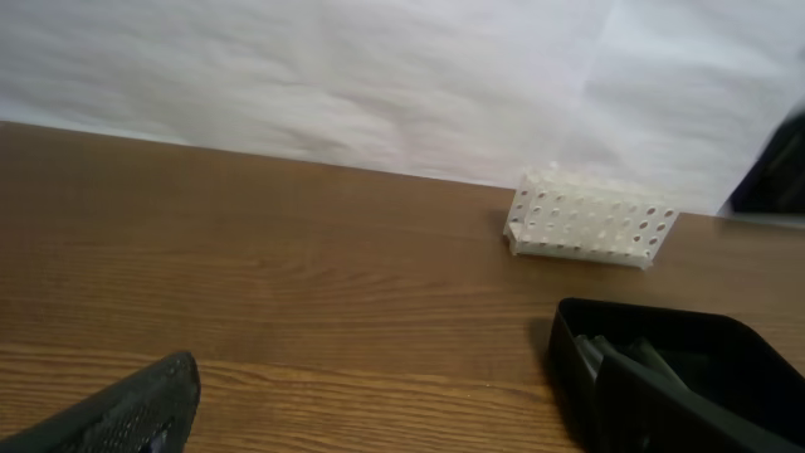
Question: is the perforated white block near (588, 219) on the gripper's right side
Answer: Yes

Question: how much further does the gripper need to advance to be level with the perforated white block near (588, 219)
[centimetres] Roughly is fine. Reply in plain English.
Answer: Along the tool axis, the perforated white block near (588, 219) sits beyond the tool tip by 36 centimetres.

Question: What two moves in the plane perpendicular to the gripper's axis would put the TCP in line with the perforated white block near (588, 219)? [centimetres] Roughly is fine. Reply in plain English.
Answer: Aligning the claw with the perforated white block near (588, 219) in the end effector's frame takes 21 centimetres to the right and 13 centimetres down.

